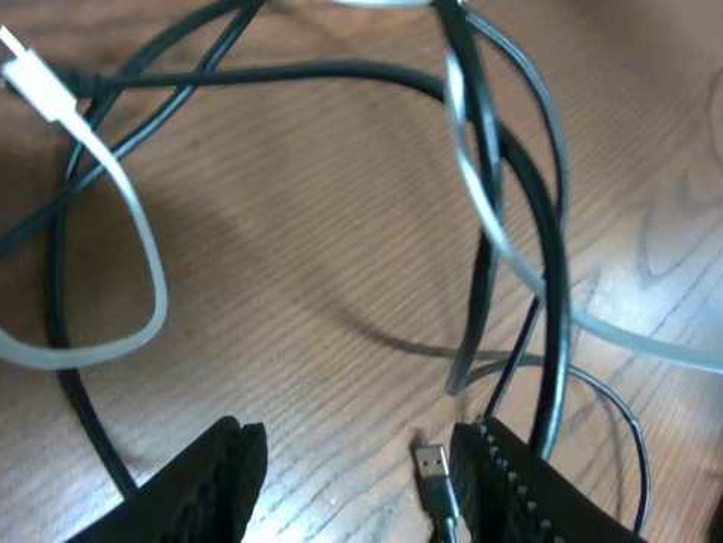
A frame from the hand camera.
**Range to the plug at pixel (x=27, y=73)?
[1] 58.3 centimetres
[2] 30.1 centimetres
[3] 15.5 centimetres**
3

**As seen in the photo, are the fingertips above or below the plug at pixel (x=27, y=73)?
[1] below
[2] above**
1

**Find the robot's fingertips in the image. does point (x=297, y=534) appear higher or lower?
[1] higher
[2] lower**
2

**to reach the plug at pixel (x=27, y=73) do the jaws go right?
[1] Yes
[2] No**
2

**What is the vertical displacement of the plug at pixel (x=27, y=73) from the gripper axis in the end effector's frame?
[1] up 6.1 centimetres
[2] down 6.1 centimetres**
1

